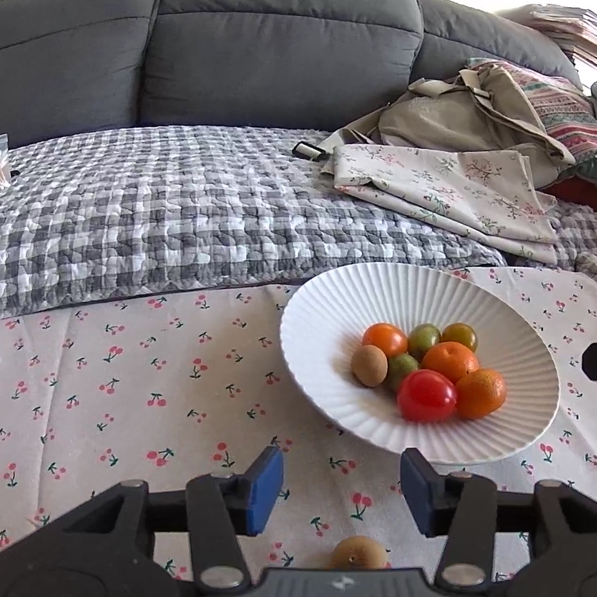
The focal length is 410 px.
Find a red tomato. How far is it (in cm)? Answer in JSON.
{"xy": [428, 396], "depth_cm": 25.7}
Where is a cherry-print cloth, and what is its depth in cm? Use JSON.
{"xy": [27, 416], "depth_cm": 23.8}
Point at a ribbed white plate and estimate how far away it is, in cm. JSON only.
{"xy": [327, 316], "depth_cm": 32.5}
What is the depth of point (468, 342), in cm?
31.8
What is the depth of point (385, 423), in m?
0.26
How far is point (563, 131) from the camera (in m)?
0.56
